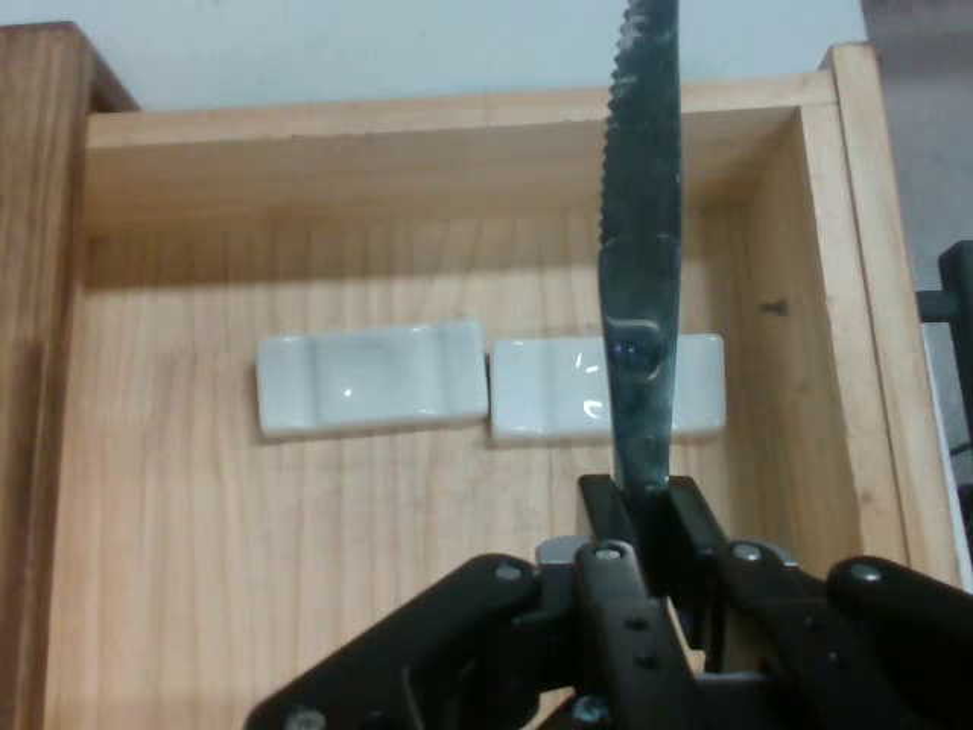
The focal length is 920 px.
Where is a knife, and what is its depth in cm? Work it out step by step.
Position in the image: (639, 242)
Edge pixels: (601, 245), (680, 247)
Span in the image = sqrt((680 - 601)**2 + (247 - 245)**2) = 79 px
Real span ~ 1.4 cm
Depth = focal length * real span / span in the image = 920 * 1.4 / 79 = 16.3 cm
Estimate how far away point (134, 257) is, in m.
0.46
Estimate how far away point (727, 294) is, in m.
0.44
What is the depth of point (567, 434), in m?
0.42
